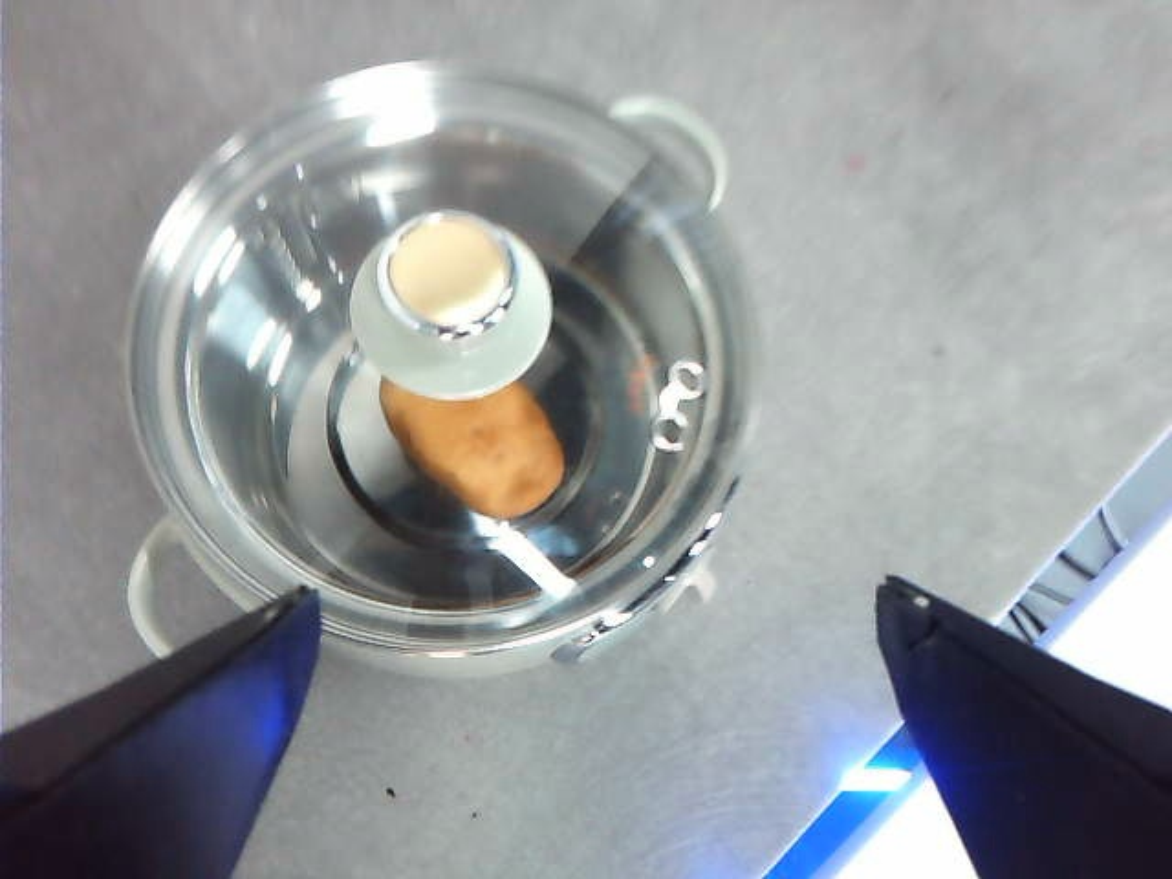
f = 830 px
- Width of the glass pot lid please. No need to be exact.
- 0.24 meters or so.
